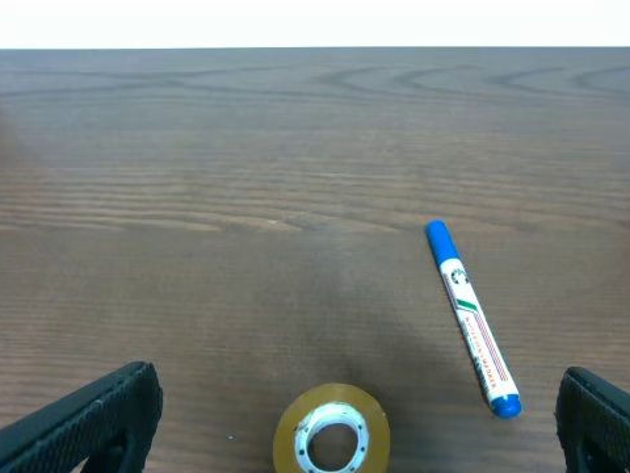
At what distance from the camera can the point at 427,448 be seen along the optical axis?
8.29 inches

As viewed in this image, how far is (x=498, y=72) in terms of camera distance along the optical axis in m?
0.484

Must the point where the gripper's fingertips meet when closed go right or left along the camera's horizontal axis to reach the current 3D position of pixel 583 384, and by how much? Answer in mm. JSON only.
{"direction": "right", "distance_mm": 45}

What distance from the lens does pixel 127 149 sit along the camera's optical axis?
425mm

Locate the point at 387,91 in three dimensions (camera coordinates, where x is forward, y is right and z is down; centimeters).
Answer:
(47.1, 8.2, -16.2)

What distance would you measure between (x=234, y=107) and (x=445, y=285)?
31.0cm

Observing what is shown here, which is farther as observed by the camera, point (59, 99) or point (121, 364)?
point (59, 99)

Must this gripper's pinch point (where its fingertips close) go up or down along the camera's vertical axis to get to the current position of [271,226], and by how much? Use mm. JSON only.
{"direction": "up", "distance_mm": 42}

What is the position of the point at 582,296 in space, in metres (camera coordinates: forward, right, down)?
(0.264, 0.176, 0.039)

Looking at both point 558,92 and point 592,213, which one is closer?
point 592,213

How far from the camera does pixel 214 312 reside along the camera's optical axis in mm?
283

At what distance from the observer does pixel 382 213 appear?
1.095 ft

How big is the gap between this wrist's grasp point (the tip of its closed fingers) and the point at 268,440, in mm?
150

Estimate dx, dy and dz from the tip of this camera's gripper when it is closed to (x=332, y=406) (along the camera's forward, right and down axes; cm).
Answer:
(12.0, 0.1, 5.2)

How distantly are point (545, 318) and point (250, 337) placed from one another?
0.607ft

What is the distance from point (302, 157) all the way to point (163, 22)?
0.328m

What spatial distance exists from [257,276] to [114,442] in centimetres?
21.5

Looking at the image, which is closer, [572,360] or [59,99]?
[572,360]

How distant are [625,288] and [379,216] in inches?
6.98

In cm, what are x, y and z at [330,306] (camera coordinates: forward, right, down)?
(27.7, 1.0, 4.6)

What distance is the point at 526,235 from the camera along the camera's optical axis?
0.305m

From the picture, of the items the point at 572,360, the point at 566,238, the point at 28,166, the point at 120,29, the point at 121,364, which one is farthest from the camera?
the point at 120,29

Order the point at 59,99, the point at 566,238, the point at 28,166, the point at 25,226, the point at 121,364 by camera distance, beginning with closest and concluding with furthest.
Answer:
the point at 121,364 → the point at 566,238 → the point at 25,226 → the point at 28,166 → the point at 59,99

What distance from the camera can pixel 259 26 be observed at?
0.561 m

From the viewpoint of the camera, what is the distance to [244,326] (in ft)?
0.895

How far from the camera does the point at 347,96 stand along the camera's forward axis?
18.39 inches

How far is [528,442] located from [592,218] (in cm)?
19.0
